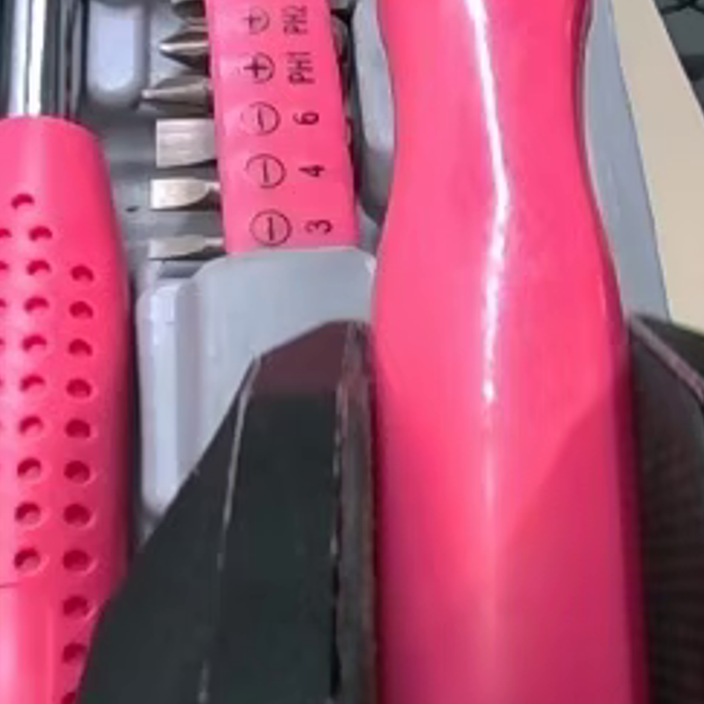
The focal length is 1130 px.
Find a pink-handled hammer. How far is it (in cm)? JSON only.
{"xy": [27, 273], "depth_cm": 10.7}
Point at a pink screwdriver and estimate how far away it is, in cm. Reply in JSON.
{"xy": [493, 421], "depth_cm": 8.3}
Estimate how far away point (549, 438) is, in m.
0.083
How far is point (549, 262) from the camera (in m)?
0.089
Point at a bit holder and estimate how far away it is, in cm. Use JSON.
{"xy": [265, 99], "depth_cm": 12.1}
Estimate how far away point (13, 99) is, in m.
0.122
